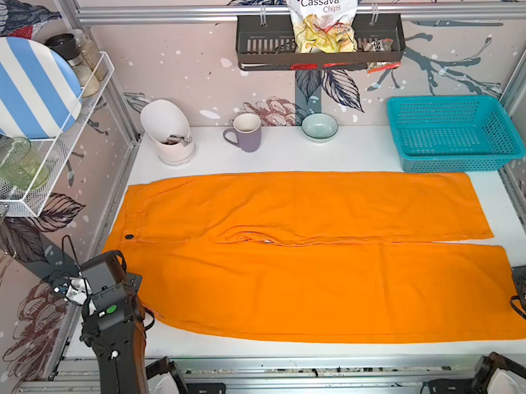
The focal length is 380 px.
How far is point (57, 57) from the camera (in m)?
0.79
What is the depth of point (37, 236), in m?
0.84
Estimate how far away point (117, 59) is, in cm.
108.3
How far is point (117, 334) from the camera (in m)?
0.55
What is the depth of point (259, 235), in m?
0.98
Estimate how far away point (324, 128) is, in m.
1.21
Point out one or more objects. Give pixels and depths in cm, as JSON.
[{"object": "dark lid spice jar", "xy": [66, 43], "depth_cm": 80.5}, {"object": "teal plastic basket", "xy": [446, 133], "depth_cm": 123.6}]
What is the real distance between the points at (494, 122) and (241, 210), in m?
0.82
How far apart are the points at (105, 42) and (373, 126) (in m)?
0.84
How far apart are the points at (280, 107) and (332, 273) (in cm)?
56.3
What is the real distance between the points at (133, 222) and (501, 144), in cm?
108.5
